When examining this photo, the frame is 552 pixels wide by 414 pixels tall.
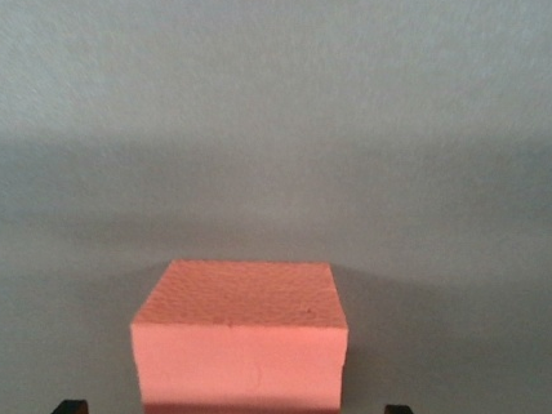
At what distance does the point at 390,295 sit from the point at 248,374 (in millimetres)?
71

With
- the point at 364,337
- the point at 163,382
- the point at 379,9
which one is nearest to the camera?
the point at 163,382

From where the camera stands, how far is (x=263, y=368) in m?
0.133

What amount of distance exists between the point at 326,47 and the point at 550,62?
0.073m

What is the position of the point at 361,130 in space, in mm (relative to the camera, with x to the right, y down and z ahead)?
(29, -26, 172)

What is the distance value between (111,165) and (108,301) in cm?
5.1

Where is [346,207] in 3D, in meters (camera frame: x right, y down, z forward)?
(0.025, 0.000, 0.177)

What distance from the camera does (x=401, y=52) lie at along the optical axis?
6.60 inches

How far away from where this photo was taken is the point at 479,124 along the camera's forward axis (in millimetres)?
171

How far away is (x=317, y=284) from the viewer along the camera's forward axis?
163 mm

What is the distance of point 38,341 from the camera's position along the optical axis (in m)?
0.189

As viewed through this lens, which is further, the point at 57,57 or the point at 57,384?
the point at 57,384

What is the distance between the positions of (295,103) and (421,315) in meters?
0.089

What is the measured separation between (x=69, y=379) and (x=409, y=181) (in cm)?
15.1

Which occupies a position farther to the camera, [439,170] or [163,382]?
[439,170]

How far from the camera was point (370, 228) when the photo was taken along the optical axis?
0.584ft

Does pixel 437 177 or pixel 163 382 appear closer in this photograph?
pixel 163 382

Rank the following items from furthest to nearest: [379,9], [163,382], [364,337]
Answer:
1. [364,337]
2. [379,9]
3. [163,382]

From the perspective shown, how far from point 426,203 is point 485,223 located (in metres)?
0.023

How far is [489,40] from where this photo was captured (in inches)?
6.56

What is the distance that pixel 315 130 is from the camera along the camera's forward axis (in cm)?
17.3

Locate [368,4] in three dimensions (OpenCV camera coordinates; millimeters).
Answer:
(30, -65, 165)

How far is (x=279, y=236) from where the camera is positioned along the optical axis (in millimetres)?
180
